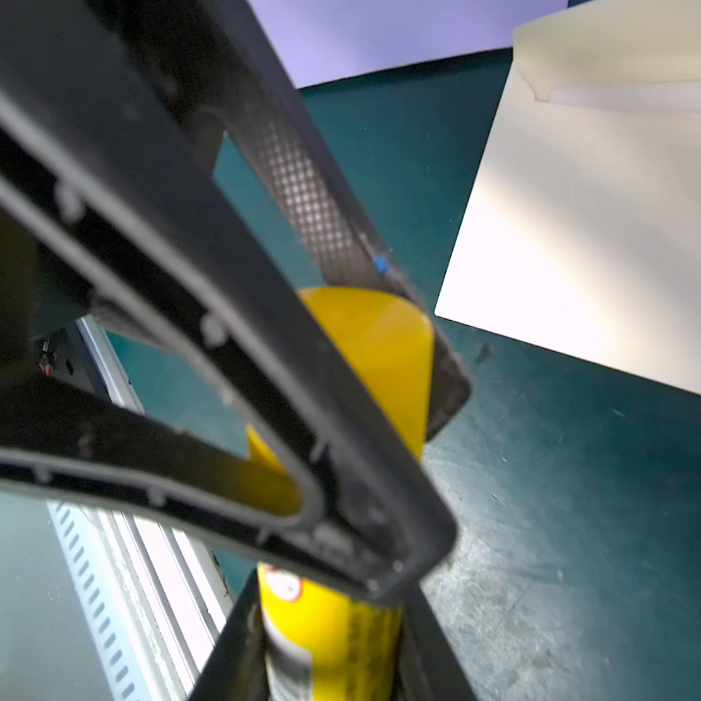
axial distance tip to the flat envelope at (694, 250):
9.4cm
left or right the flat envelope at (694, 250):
Right
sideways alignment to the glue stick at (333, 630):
0.2cm left
